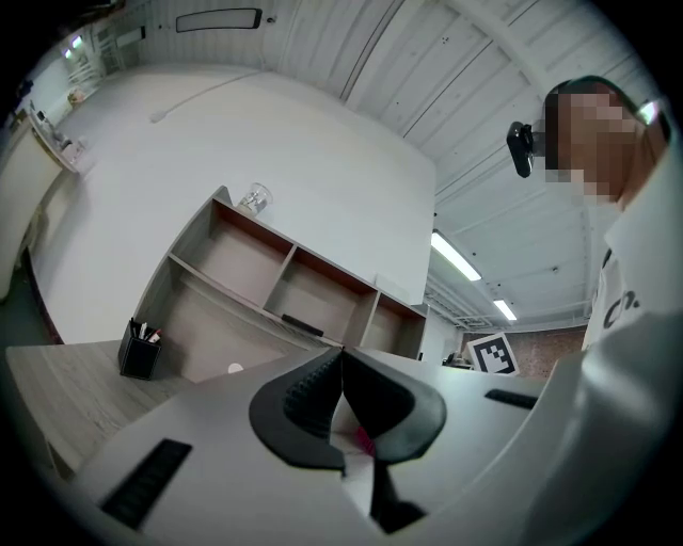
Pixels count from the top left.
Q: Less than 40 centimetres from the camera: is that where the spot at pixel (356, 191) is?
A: No.
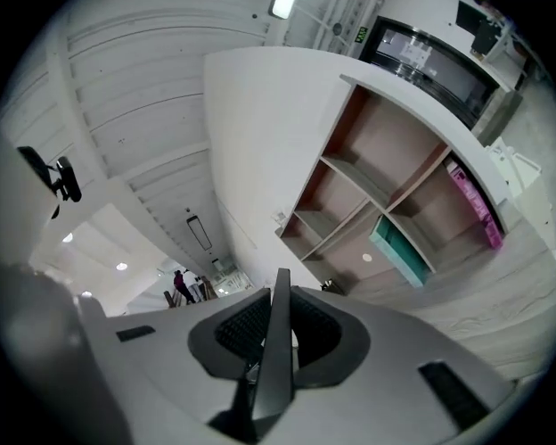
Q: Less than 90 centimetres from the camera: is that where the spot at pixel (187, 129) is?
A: No.
